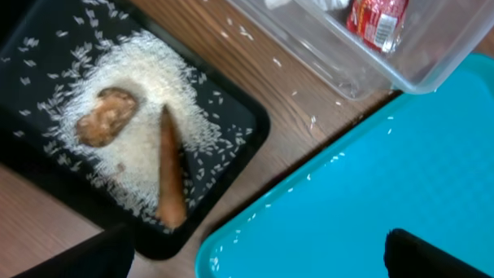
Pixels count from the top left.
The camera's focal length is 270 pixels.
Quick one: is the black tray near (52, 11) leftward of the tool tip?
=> Yep.
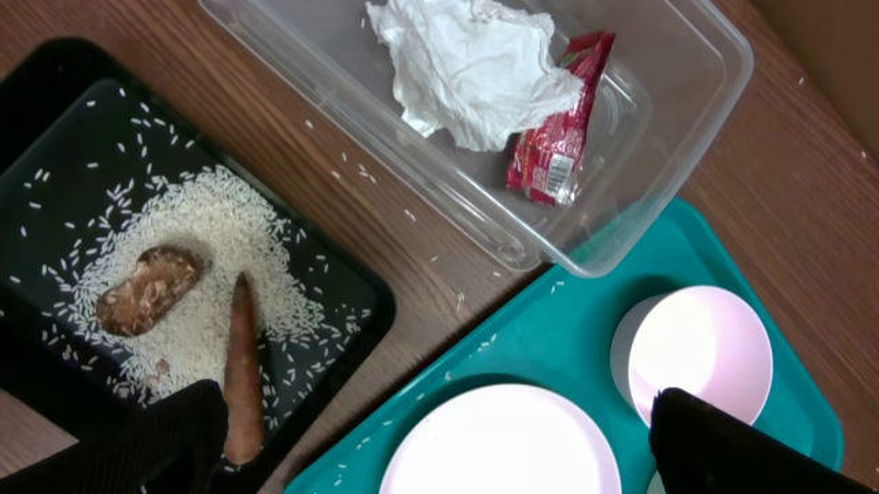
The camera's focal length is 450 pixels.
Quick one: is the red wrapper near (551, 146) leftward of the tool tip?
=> Nope.
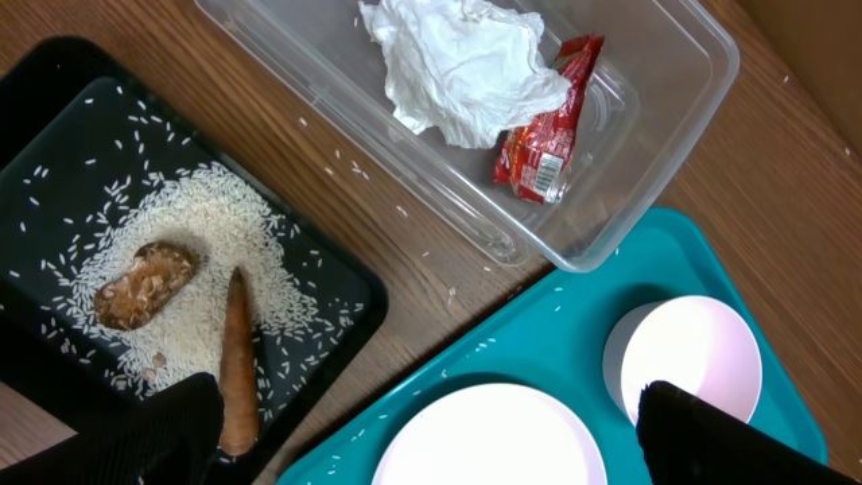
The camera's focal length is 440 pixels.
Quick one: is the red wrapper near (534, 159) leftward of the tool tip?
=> Nope.
